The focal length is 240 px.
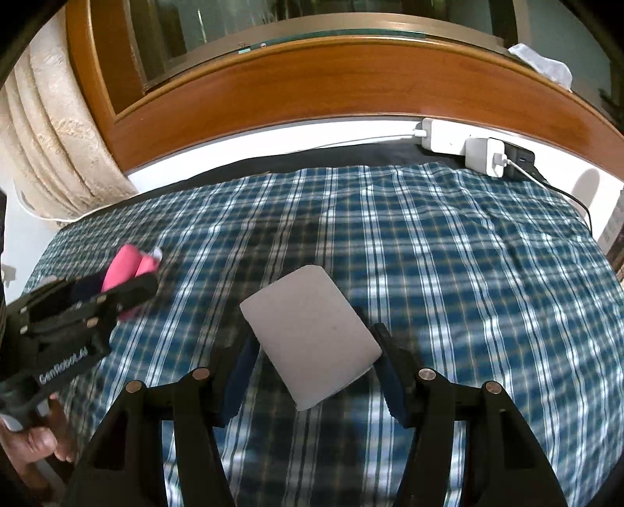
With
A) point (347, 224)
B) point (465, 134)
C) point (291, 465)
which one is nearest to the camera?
point (291, 465)

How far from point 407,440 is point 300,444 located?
0.180ft

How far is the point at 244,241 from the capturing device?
8.22 inches

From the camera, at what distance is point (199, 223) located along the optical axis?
24.3 cm

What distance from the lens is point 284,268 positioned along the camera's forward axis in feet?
0.591

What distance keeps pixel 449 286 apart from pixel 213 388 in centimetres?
15.2

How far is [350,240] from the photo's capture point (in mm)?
190

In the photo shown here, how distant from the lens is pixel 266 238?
207mm

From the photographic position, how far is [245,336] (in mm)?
100

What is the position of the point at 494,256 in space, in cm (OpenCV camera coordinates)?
(14.6, -0.6, 15.3)

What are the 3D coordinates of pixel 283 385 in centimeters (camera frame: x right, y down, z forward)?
(-1.7, 6.8, 12.2)

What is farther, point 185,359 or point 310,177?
point 310,177

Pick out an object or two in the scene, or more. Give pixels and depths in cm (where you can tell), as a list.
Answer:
- cream curtain (58, 148)
- white power strip (445, 138): 23.6 cm
- block (310, 334): 10.0 cm

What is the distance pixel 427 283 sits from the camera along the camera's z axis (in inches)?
5.96

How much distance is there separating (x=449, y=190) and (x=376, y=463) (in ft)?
0.812

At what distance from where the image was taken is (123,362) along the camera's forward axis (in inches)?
5.46

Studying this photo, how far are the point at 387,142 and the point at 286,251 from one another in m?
0.217

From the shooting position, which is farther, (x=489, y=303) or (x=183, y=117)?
(x=183, y=117)
